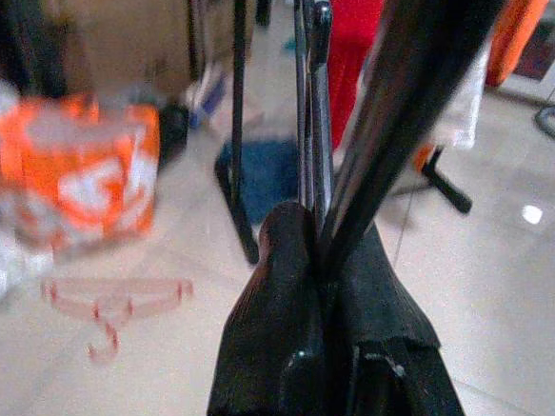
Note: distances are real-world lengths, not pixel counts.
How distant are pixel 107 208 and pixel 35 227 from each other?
161mm

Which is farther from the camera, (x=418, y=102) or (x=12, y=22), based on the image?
(x=12, y=22)

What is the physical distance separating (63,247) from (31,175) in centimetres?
20.1

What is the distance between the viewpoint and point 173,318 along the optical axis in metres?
0.844

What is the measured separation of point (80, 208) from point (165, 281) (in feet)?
0.796

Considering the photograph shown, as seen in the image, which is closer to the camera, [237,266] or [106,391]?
[106,391]

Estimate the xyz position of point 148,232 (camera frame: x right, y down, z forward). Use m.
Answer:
(-0.327, 0.064, 0.984)

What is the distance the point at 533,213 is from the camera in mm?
1188

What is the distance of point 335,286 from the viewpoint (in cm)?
6.7

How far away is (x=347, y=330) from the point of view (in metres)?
0.061

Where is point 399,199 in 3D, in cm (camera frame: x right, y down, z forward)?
(37.4, -2.5, 118.6)

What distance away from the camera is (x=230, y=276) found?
925 mm

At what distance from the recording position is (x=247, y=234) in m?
0.966

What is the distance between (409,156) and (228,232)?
957 mm

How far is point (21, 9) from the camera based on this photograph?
845mm

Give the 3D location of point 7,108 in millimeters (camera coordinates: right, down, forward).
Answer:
(-694, -257, 994)

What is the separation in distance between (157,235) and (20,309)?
32.2 centimetres

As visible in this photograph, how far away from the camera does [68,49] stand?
972 millimetres

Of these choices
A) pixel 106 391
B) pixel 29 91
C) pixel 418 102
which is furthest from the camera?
pixel 29 91

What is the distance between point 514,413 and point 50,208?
103.4 cm

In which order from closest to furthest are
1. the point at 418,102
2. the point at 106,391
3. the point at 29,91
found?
1. the point at 418,102
2. the point at 106,391
3. the point at 29,91

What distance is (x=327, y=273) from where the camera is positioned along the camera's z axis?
0.068 meters
